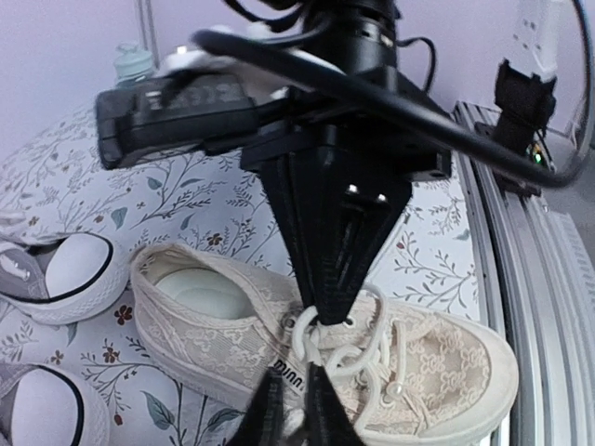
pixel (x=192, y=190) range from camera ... 13.0 inches
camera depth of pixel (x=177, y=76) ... 3.4 inches
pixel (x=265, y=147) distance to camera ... 5.9 inches
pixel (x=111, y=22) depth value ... 21.0 inches
